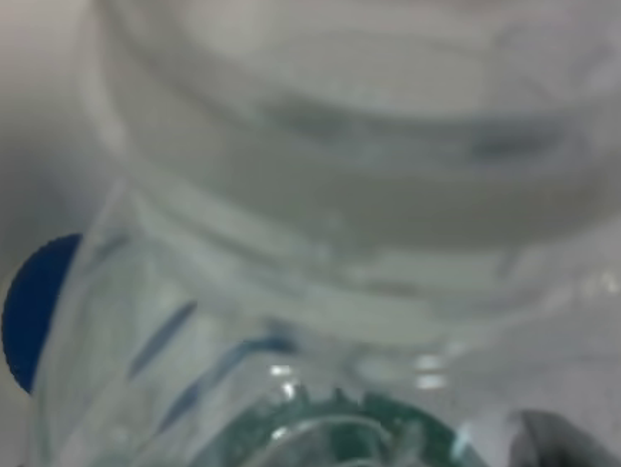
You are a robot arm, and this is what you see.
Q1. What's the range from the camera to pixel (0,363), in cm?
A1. Roughly 28.3 cm from the viewpoint.

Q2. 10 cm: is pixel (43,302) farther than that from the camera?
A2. Yep

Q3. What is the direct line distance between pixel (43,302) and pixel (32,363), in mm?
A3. Around 20 mm, point to point.

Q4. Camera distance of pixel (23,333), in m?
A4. About 0.279 m from the camera.

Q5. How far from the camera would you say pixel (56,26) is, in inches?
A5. It's 11.7 in away.

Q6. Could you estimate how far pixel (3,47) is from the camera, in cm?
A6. The depth is 27.7 cm.

